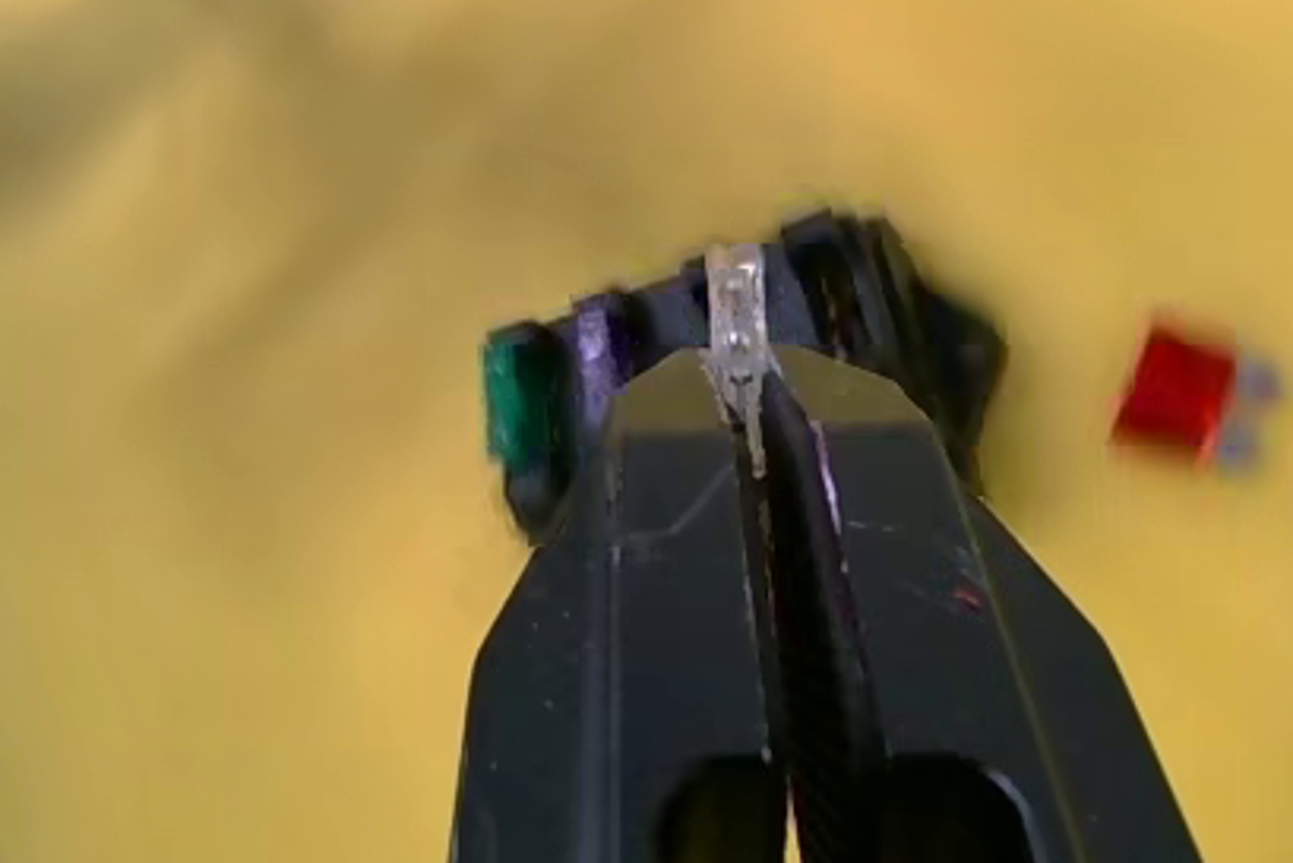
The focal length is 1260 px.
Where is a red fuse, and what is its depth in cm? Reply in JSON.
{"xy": [1193, 396], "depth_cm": 15.7}
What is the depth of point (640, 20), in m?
0.236
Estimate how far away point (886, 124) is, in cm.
20.0
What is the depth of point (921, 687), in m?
0.062
